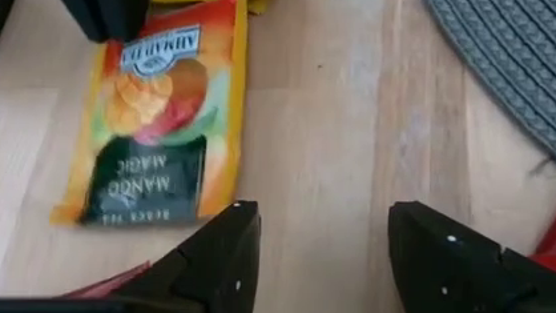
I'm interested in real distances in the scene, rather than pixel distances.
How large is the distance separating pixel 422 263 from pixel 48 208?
0.121 metres

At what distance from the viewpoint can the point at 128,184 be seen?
134 millimetres

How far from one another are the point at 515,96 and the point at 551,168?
0.067 ft

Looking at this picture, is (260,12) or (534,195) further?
(260,12)

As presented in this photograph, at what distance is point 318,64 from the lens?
134mm

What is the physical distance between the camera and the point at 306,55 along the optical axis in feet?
0.446

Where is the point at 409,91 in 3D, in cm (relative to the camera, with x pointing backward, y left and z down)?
(-12.1, -3.7, -1.8)

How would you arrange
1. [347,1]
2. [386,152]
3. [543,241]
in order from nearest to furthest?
[543,241]
[386,152]
[347,1]

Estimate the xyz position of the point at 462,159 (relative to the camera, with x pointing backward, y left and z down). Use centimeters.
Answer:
(-11.0, -4.7, 0.1)

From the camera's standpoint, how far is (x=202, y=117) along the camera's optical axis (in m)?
0.133

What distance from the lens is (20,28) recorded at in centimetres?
18.7

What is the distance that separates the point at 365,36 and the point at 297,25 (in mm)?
23

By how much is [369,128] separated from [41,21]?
14.9 centimetres

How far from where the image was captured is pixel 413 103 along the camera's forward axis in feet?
0.393

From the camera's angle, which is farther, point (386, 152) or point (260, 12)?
point (260, 12)

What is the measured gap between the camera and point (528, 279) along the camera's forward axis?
0.217 feet

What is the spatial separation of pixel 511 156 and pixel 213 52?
0.297ft

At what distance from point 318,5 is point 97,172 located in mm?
89

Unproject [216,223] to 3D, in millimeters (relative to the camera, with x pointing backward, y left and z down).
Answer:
(-90, 13, 13)

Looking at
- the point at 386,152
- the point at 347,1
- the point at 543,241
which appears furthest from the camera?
the point at 347,1

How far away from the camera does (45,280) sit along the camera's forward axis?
137 millimetres

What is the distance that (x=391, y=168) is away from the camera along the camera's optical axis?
115mm

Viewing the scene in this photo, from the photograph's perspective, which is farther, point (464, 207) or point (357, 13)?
point (357, 13)
